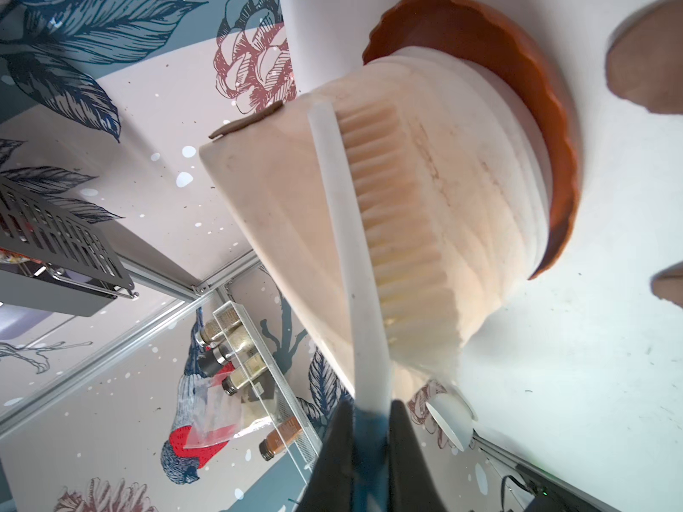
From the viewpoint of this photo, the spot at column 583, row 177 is 15.8 centimeters away.
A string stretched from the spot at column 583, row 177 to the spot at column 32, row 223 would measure 51.3 centimeters.
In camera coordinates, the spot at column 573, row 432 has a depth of 31.5 centimeters.
